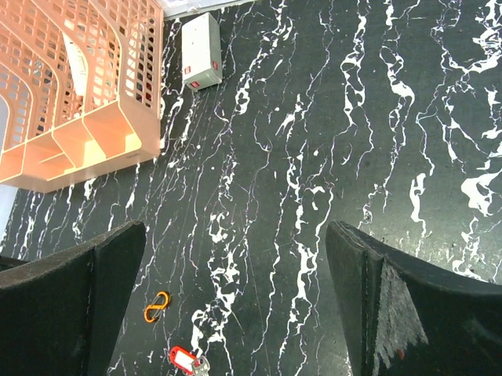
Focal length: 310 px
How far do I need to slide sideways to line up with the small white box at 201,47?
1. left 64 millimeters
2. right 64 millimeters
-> 1
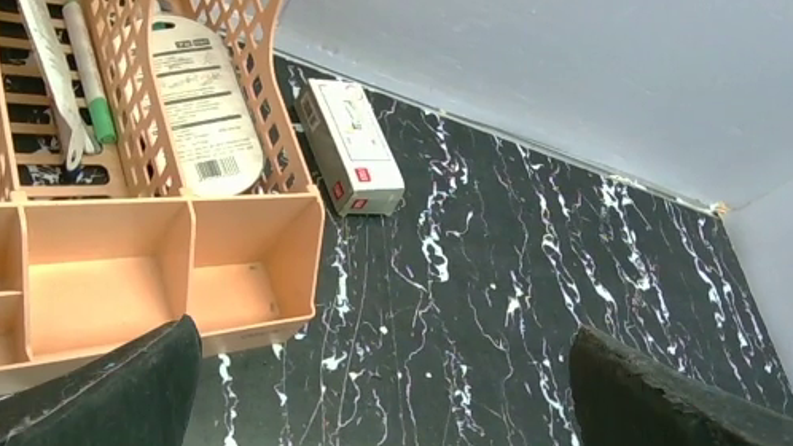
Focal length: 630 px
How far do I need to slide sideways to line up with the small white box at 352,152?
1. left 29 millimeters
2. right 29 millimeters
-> 1
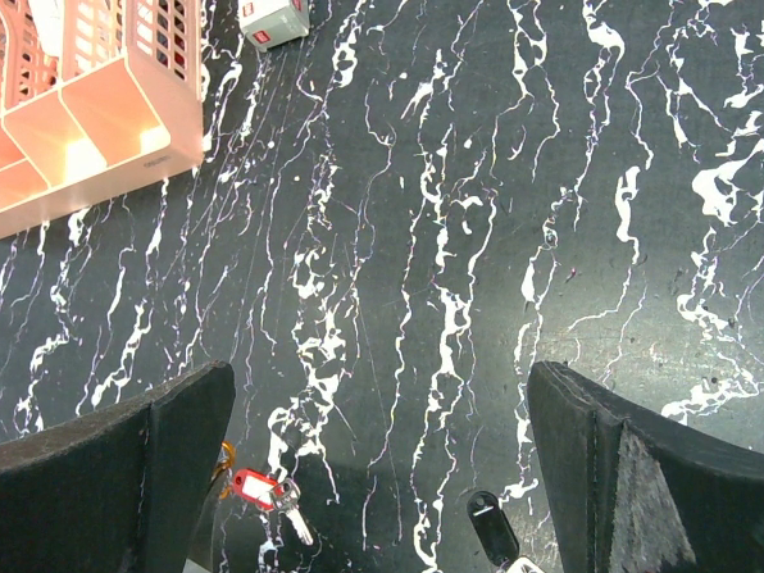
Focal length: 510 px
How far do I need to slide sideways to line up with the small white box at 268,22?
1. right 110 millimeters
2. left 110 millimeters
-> 2
